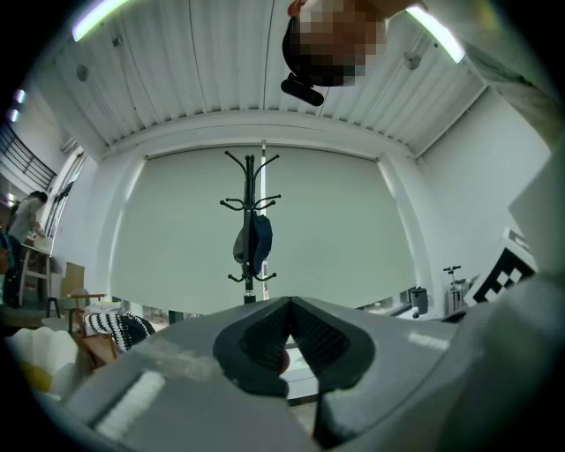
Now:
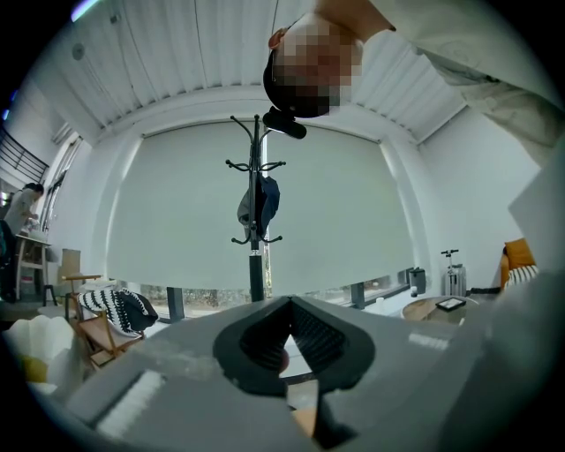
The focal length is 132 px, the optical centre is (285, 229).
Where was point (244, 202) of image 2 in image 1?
[240, 240]
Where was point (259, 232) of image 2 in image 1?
[253, 273]
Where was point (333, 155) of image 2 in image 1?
[330, 178]
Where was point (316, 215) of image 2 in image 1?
[314, 241]
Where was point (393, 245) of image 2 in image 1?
[393, 266]
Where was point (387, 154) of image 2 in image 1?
[385, 172]
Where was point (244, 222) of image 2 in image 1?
[239, 260]
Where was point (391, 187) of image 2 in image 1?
[390, 206]
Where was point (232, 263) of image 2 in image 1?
[231, 290]
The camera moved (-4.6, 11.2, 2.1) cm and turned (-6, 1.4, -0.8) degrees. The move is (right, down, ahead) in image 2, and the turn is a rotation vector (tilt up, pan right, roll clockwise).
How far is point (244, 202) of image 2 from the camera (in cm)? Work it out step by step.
Match in image 1: (240, 240)
Lens distortion: small
With the camera's turn undone = (240, 240) rotated by (6, -1.4, 0.8) degrees = (236, 226)
Parallax in y = 226 − 202 = 24 px
Pixels from centre = 226 − 229 = -3 px
Depth = (focal length × move down − pixels from centre × move ahead) ÷ parallax = (132 × 11.2 − (-3) × 2.1) ÷ 24 = (1478.4 − (-6.3)) ÷ 24 = 1484.7 ÷ 24 = 61.9 cm
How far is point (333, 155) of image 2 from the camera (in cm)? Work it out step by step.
Match in image 1: (330, 178)
Lens distortion: too large to triangulate
Depth by eye ≈ 135.7 cm
